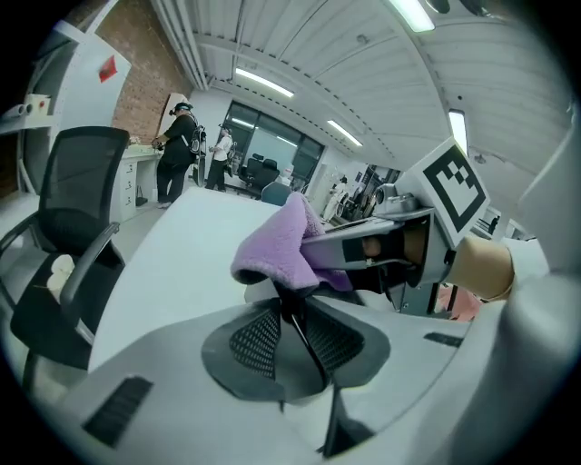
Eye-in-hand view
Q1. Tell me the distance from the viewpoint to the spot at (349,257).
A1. 10.9 centimeters

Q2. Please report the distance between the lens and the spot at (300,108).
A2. 316.5 centimeters

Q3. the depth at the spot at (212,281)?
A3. 19.3 centimeters

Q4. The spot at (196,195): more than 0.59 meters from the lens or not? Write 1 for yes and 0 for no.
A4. 0

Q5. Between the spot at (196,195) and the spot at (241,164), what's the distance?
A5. 434.8 centimeters

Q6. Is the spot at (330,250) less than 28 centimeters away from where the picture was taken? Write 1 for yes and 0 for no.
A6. 1

